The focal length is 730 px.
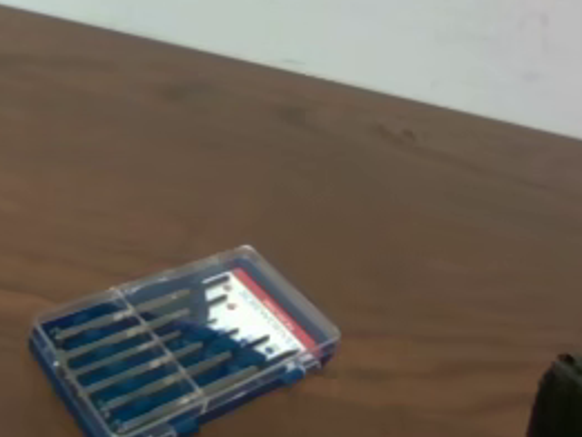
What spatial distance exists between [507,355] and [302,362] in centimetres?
12.2

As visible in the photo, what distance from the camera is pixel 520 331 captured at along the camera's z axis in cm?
43.0

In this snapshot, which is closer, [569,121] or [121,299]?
[121,299]

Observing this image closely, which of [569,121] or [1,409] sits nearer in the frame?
[1,409]

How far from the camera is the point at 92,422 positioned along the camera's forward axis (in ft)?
0.91

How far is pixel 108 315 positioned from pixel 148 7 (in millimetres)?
328

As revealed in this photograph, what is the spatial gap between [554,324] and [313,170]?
16.4 centimetres

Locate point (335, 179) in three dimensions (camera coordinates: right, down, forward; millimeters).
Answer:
(27, -26, 498)

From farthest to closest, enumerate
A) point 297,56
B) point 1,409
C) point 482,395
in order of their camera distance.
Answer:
point 297,56, point 482,395, point 1,409

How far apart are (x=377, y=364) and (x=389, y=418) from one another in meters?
0.03

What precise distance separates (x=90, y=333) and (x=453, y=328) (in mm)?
198

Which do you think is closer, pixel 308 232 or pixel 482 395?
pixel 482 395

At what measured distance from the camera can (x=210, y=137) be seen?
1.620ft

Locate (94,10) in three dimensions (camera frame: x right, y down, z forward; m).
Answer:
(-0.157, -0.169, 0.561)

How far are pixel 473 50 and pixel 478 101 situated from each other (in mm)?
47

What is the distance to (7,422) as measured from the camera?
0.889 ft

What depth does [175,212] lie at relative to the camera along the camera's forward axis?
41.3cm

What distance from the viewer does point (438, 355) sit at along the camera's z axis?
0.39m

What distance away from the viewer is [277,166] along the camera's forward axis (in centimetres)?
48.8

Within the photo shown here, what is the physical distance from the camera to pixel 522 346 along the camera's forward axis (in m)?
0.42

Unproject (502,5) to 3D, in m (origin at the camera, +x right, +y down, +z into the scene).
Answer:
(0.158, -0.164, 0.590)

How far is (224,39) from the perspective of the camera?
0.59 metres

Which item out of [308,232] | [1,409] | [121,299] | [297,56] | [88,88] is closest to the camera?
[1,409]
